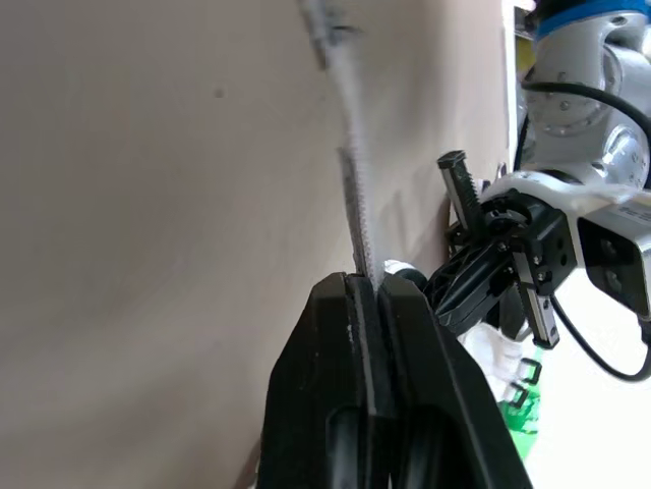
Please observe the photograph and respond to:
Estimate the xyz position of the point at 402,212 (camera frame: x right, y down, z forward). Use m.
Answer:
(0.045, -0.020, 0.241)

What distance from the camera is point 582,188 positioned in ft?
0.681

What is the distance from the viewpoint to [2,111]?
0.232 ft

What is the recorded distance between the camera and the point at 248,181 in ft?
0.415

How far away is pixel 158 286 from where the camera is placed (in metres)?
0.099

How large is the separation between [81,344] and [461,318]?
16.4 cm

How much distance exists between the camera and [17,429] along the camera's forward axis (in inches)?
2.90

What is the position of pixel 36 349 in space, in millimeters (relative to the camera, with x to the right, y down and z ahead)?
(-56, 20, 76)

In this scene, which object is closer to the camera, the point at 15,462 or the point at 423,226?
the point at 15,462

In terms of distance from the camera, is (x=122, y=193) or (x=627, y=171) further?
(x=627, y=171)

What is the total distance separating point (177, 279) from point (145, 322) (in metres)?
0.013

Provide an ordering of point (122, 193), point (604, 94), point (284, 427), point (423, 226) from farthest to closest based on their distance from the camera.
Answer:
point (423, 226)
point (604, 94)
point (122, 193)
point (284, 427)

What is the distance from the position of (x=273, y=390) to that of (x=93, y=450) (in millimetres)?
53

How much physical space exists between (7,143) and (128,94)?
28 mm

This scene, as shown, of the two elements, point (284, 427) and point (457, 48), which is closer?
point (284, 427)

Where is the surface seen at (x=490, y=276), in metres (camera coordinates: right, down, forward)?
(0.084, 0.016, 0.203)

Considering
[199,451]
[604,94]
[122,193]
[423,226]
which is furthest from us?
[423,226]

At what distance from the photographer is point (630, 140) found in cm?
23.0

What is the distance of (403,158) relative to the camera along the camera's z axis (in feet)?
0.760

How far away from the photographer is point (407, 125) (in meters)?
0.232

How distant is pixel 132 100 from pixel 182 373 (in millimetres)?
70

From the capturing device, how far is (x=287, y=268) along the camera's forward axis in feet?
0.479

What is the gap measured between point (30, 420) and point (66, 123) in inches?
2.30
